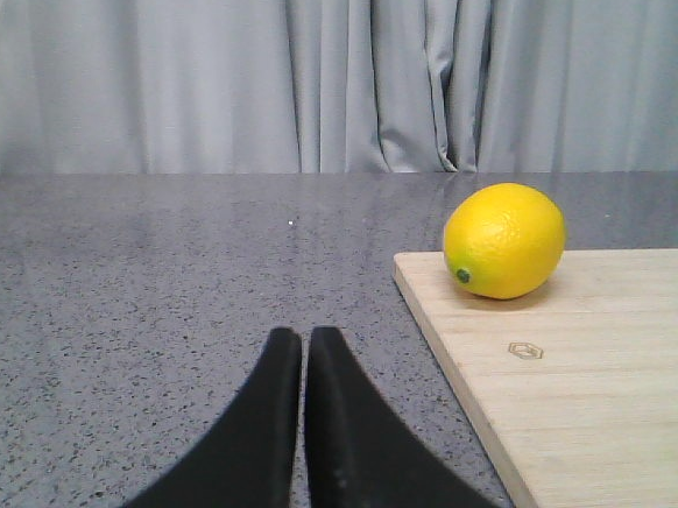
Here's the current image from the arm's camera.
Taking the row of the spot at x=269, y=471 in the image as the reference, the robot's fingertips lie above it.
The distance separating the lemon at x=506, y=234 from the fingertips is 242 millimetres.
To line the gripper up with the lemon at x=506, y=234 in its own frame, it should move 117 millimetres right and 59 millimetres down.
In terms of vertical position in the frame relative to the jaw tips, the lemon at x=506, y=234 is further up.
